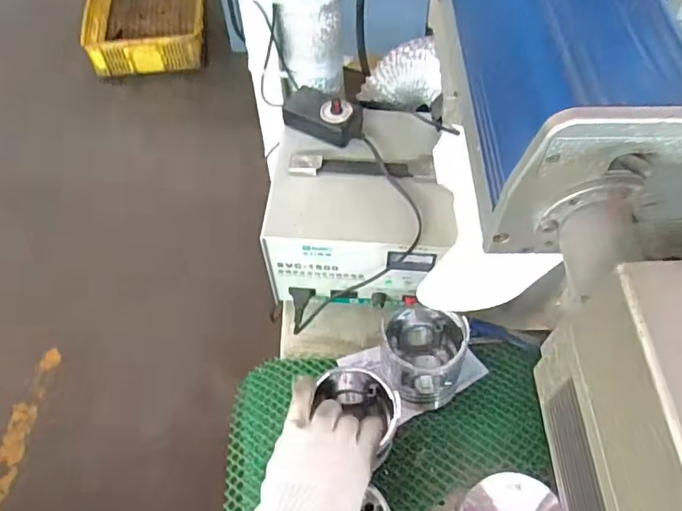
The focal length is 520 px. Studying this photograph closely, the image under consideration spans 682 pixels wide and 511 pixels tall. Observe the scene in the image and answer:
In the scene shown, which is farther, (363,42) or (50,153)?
(50,153)

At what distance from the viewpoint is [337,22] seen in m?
0.612

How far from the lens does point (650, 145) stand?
0.229 metres

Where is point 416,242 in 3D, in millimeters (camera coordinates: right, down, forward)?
(78, -13, 538)

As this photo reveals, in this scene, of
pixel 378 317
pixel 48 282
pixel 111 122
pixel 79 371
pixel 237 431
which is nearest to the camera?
pixel 237 431

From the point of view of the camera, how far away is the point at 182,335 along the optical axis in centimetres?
132.6

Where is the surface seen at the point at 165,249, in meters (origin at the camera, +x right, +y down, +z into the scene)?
(-0.438, -0.015, 1.300)

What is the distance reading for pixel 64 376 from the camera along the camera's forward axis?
4.416ft

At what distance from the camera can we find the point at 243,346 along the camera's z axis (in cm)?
130.6

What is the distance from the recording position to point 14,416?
50.91 inches

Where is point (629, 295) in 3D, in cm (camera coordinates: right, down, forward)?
(9.0, 1.2, 16.2)

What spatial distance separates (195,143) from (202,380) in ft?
4.019

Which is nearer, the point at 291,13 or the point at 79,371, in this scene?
the point at 291,13

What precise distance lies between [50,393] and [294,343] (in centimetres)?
99.2

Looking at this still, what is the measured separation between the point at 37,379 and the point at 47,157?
2.852 feet

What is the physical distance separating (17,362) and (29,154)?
712 millimetres

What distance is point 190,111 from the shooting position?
2.149 meters

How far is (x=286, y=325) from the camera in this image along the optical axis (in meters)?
0.650

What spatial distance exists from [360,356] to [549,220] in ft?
1.280

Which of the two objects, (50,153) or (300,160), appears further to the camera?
(50,153)

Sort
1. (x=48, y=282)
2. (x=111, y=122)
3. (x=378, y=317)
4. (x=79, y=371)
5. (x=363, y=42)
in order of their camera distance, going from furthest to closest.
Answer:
(x=111, y=122)
(x=48, y=282)
(x=79, y=371)
(x=363, y=42)
(x=378, y=317)

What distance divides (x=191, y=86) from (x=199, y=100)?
0.063m

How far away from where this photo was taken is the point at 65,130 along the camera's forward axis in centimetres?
189.1
